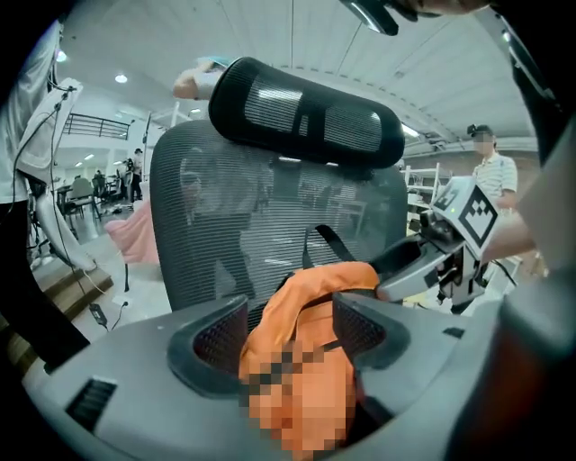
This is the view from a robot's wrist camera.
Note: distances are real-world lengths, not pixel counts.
Please give distance of pixel [355, 146] from pixel [384, 117]. No need to be exact. -> 10 cm
camera to pixel [245, 118] distance pls
No need to be exact. -> 15 cm
From the camera's point of view, is pixel [229, 168] more than 12 cm away? (yes/no) -> Yes
Please determine how far apart pixel [245, 118] and pixel [229, 168] are. No need to be exact. -> 8 cm
